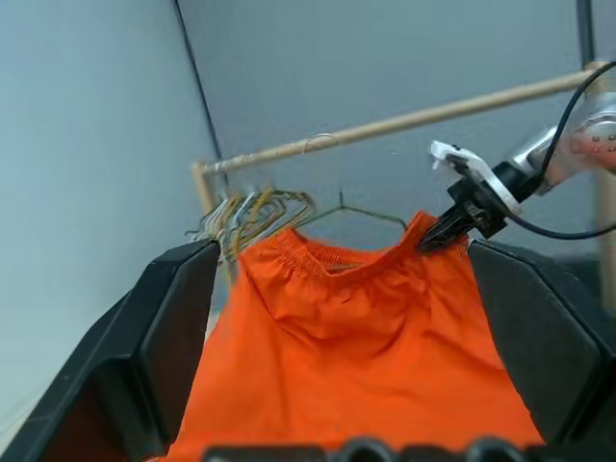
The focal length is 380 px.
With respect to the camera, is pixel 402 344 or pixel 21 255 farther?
pixel 21 255

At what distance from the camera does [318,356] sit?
1.417 feet

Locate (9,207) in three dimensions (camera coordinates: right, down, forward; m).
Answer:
(-0.489, -0.041, 0.611)

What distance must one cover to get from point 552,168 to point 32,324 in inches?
30.39

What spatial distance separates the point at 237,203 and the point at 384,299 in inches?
16.43

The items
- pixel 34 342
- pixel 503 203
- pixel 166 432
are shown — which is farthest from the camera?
pixel 34 342

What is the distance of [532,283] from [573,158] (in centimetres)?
38.6

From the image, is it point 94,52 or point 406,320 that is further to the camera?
point 94,52

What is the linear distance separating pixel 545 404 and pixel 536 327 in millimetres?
15

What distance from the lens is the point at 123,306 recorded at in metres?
0.07

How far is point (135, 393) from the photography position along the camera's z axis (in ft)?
0.21

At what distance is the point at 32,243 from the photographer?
63.9 centimetres

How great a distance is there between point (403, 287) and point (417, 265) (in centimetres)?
3.1

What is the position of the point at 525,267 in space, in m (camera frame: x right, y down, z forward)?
(0.047, 0.008, 0.082)

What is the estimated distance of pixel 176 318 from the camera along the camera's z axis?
0.07 meters

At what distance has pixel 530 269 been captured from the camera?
0.262ft

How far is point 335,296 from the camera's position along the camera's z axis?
44.0 cm

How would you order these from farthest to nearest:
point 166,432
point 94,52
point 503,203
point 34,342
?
1. point 94,52
2. point 34,342
3. point 503,203
4. point 166,432

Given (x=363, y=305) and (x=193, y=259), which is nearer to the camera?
(x=193, y=259)

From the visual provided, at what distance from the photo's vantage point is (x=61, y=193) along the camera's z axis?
2.358 ft

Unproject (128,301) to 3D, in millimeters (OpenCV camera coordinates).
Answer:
(-34, 13, 71)

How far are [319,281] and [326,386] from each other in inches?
4.51

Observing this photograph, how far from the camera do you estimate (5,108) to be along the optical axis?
25.35 inches
